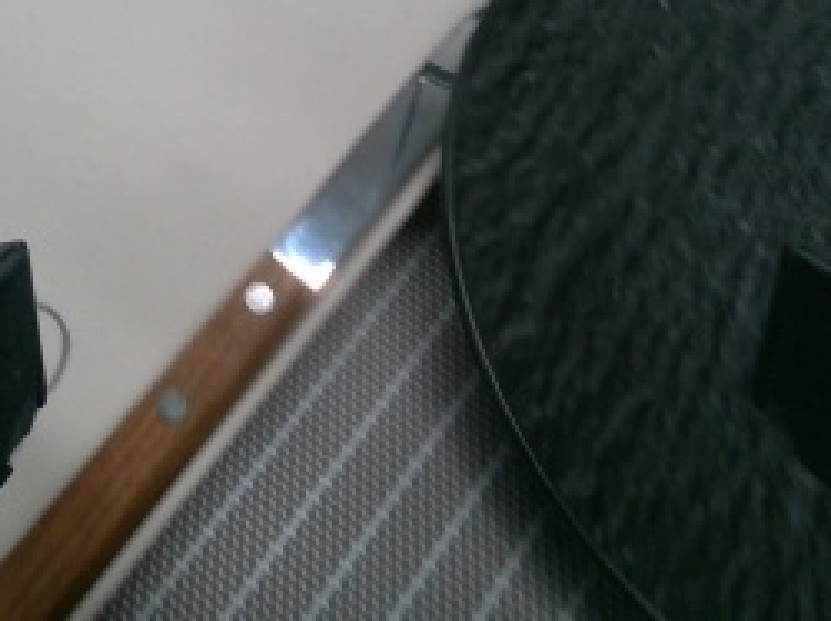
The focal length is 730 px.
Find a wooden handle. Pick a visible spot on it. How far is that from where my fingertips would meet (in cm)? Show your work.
Where the fingertips would meet: pixel (385, 264), depth ≈ 11.2 cm
Wooden handle: pixel (41, 579), depth ≈ 13.4 cm
Forward = object depth − fingertip depth = 13.4 − 11.2 = 2.2 cm
Right of the fingertips ≈ -6.2 cm
Down from the fingertips ≈ 6.0 cm
Distance = √(forward² + right² + down²) = √(2.2² + (-6.2)² + 6.0²) = 8.9 cm
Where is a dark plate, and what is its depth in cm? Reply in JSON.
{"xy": [746, 88], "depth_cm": 16.5}
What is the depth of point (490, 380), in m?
0.130
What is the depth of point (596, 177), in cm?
15.4
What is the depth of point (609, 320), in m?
0.141
